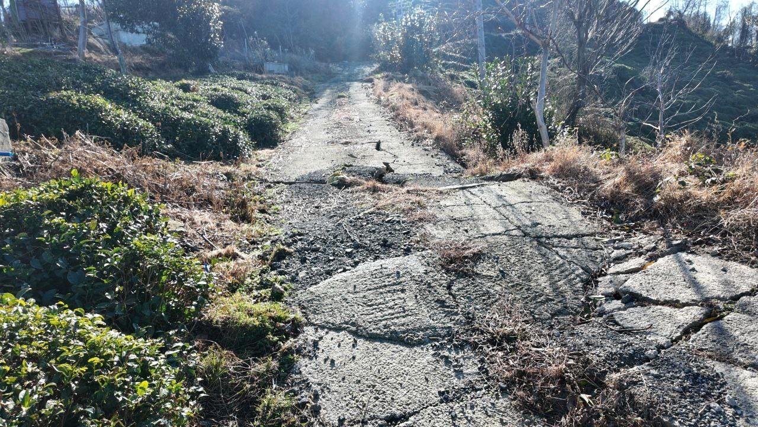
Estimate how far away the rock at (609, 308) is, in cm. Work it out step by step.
Edges: (596, 312), (624, 304)
Actual span ≈ 19.4 cm
Span in pixels = √((624 − 596)² + (312 − 304)²) = 29 px
Focal length ≈ 420 px
Depth = focal length × actual span ÷ span in pixels = 420 × 19.4 ÷ 29 = 281.0 cm
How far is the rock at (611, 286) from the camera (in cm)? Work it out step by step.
Edges: (598, 279), (629, 277)
Actual span ≈ 21.9 cm
Span in pixels = √((629 − 598)² + (279 − 277)²) = 31 px
Depth = focal length × actual span ÷ span in pixels = 420 × 21.9 ÷ 31 = 296.7 cm
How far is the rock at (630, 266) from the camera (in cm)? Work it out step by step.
Edges: (608, 274), (647, 260)
Actual span ≈ 30.7 cm
Span in pixels = √((647 − 608)² + (274 − 260)²) = 41 px
Depth = focal length × actual span ÷ span in pixels = 420 × 30.7 ÷ 41 = 314.5 cm
